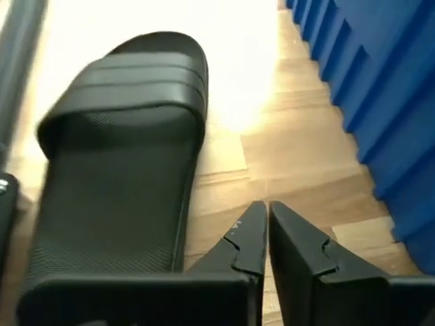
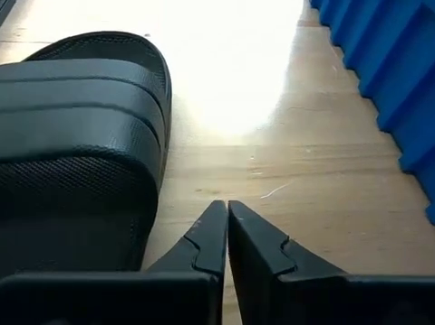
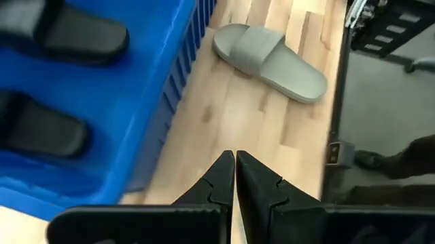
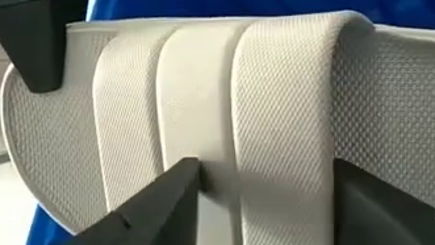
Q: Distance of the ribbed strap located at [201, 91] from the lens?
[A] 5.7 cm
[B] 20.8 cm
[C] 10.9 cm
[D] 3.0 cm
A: [C] 10.9 cm
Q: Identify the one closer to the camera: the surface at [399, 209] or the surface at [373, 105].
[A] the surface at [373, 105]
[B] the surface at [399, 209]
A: [B] the surface at [399, 209]
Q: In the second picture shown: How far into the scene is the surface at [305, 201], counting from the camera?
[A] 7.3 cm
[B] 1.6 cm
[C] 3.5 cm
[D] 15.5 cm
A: [D] 15.5 cm
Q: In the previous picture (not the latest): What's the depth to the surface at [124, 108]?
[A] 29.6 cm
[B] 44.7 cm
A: [B] 44.7 cm
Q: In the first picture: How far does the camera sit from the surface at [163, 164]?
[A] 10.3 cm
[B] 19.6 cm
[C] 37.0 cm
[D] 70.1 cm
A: [B] 19.6 cm
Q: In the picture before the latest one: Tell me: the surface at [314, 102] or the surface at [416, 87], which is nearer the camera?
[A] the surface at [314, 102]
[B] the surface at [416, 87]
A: [A] the surface at [314, 102]
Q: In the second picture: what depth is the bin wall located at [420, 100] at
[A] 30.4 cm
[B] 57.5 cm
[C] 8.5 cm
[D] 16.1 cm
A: [D] 16.1 cm
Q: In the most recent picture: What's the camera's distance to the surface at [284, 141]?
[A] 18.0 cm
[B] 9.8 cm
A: [B] 9.8 cm
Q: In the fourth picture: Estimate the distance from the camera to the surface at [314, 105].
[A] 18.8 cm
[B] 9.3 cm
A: [B] 9.3 cm
